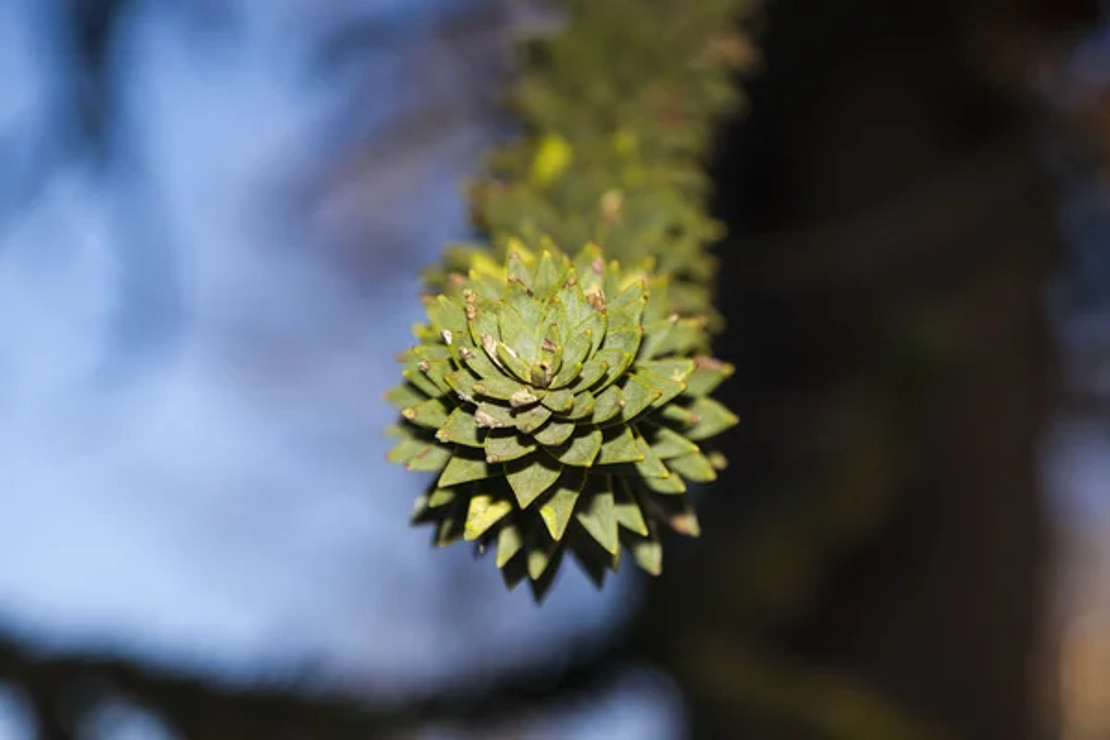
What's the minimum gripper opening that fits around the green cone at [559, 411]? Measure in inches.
2.9 in
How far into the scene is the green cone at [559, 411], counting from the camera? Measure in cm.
32.0 cm
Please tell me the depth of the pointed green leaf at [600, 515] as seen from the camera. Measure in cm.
33.6 cm
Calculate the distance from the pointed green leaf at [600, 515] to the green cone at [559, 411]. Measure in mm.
30 mm
